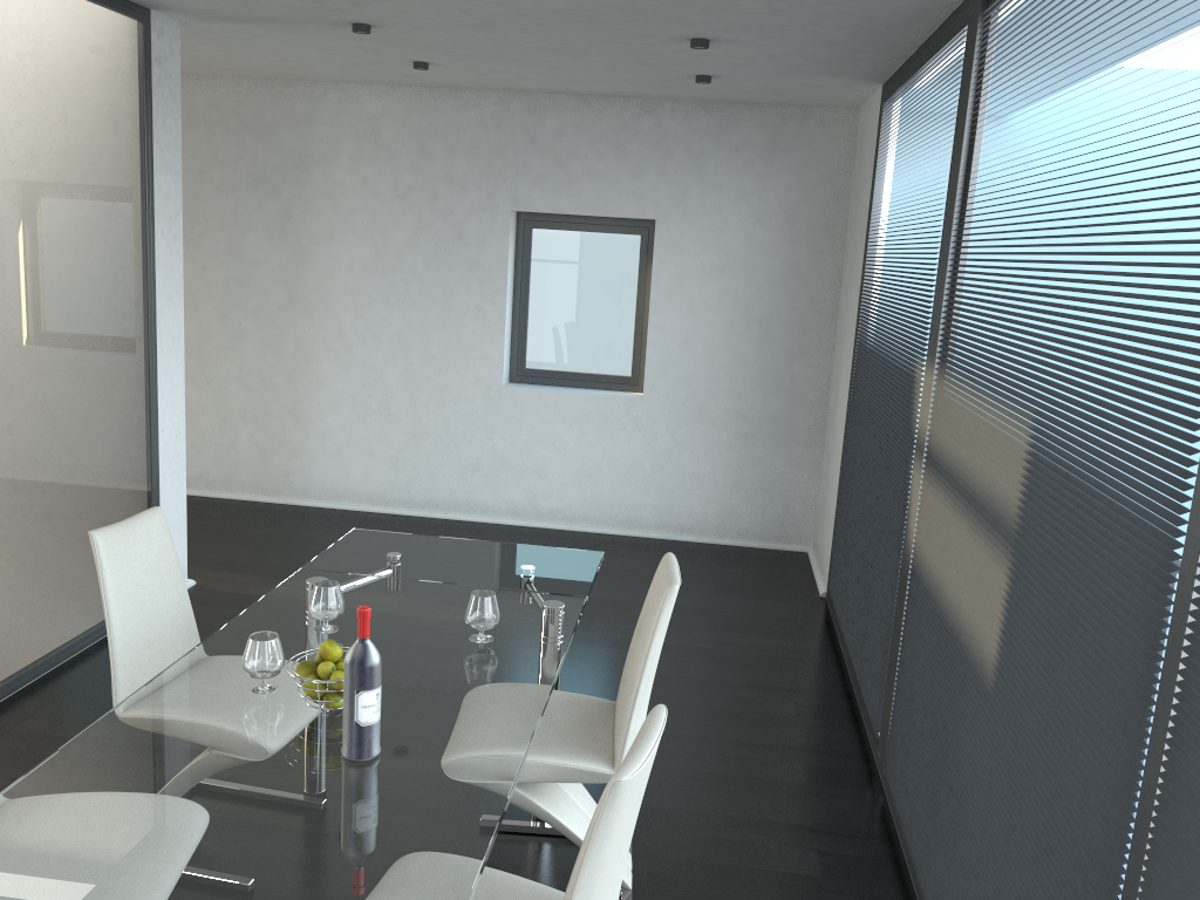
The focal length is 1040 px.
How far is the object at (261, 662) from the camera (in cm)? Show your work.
Edge pixels: (263, 630), (263, 694)
Physical span: about 15.1 cm
Span in the image = 694 - 630 = 64 px
Distance from the camera = focal length * physical span / span in the image = 1040 * 15.1 / 64 = 245.4 cm
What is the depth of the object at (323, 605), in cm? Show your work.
Edge pixels: (325, 577), (325, 634)
Physical span: about 15.5 cm
Span in the image = 634 - 577 = 57 px
Distance from the camera = focal length * physical span / span in the image = 1040 * 15.5 / 57 = 282.8 cm
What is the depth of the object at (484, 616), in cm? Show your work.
Edge pixels: (482, 589), (482, 644)
Physical span: about 15.2 cm
Span in the image = 644 - 589 = 55 px
Distance from the camera = focal length * physical span / span in the image = 1040 * 15.2 / 55 = 287.4 cm
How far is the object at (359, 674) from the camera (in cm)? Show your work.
Edge pixels: (363, 605), (360, 761)
Physical span: about 32.4 cm
Span in the image = sqrt((363 - 360)^2 + (761 - 605)^2) = 156 px
Distance from the camera = focal length * physical span / span in the image = 1040 * 32.4 / 156 = 216.0 cm
